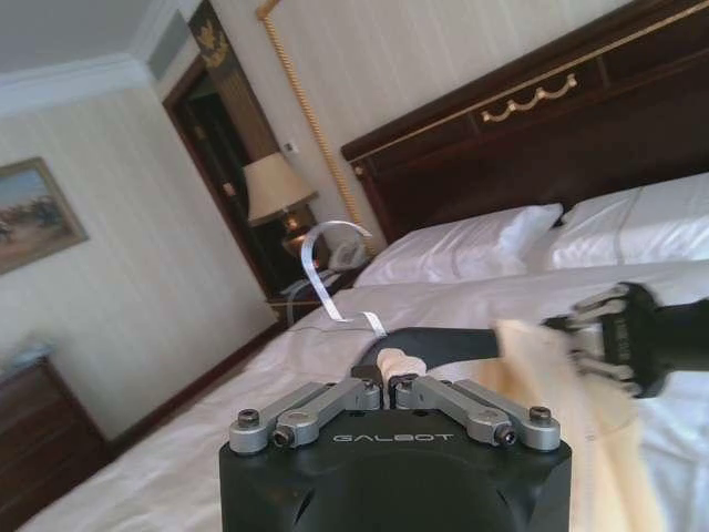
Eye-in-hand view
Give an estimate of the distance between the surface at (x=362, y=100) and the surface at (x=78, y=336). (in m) approx. 2.48 metres
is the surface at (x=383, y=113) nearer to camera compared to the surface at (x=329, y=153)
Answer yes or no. yes
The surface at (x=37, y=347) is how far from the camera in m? approx. 2.44 metres
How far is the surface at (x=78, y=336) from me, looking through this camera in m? approx. 2.97 metres
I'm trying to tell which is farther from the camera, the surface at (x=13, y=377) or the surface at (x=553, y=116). the surface at (x=13, y=377)
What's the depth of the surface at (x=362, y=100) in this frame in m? approx. 2.11 metres
